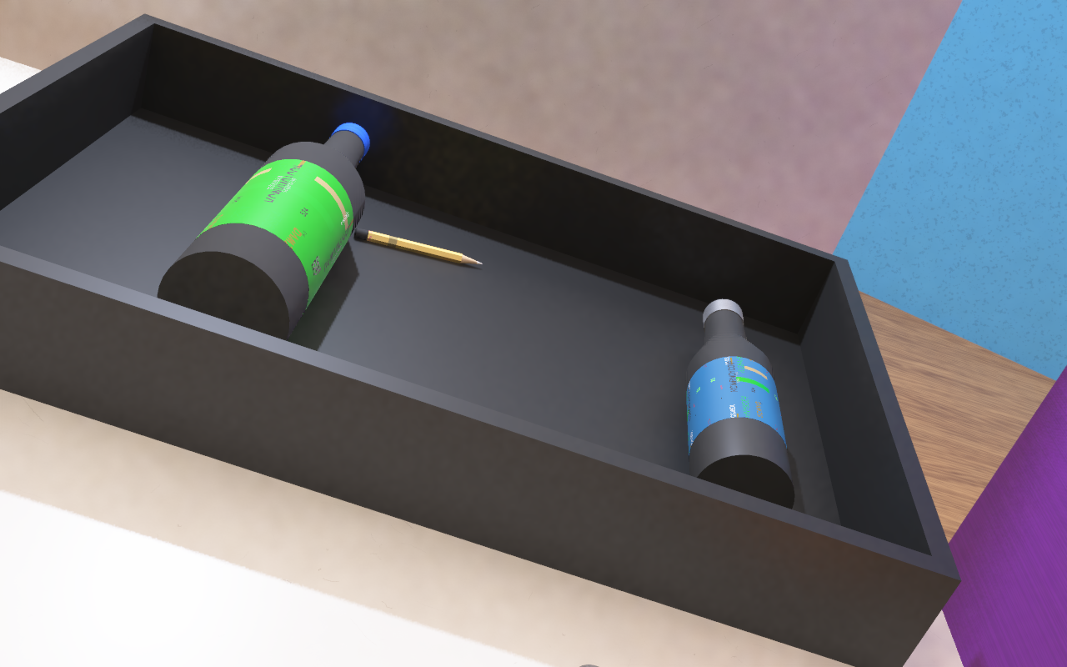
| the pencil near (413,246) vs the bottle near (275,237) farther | the pencil |
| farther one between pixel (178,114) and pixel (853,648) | pixel (178,114) |
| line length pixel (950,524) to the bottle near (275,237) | 66.4 inches |
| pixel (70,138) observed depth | 31.2 inches |
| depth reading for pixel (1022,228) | 104.7 inches |
